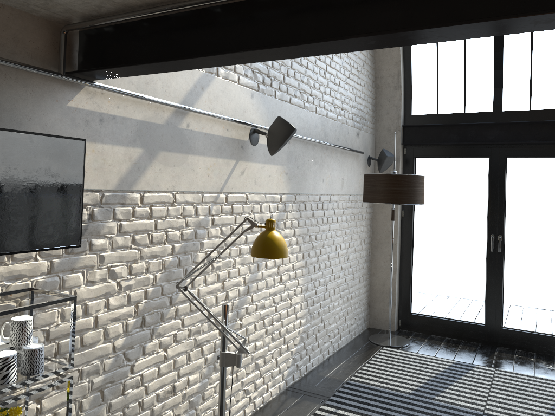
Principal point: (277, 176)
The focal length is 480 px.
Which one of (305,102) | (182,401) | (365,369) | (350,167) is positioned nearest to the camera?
(182,401)

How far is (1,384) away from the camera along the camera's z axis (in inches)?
67.6

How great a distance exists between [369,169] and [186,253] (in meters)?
3.65

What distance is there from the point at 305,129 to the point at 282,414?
7.93 feet

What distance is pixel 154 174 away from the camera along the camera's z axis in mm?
2736

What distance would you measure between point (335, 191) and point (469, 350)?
2422 mm

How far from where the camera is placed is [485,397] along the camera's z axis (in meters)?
4.19

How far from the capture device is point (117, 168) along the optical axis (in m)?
2.49

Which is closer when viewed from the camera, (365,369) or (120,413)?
(120,413)

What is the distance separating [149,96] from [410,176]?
2513 mm

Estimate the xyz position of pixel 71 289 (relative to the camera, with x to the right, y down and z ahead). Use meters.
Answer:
(-0.97, 0.53, 2.27)

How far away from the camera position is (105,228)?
2435 millimetres

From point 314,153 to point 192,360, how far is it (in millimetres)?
2289

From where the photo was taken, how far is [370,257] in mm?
6244

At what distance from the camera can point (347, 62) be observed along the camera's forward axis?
538 cm

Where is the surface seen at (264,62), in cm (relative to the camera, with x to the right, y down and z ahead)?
(-10, -90, 379)

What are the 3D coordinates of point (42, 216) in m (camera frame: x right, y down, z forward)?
(-0.84, 0.14, 1.70)

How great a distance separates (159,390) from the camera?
9.23 feet

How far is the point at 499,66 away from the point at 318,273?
3.29 metres

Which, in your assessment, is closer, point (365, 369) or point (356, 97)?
point (365, 369)

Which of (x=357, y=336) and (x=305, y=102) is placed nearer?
(x=305, y=102)

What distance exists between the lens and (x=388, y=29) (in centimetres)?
155

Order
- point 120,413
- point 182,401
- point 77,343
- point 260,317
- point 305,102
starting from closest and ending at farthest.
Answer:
point 77,343, point 120,413, point 182,401, point 260,317, point 305,102
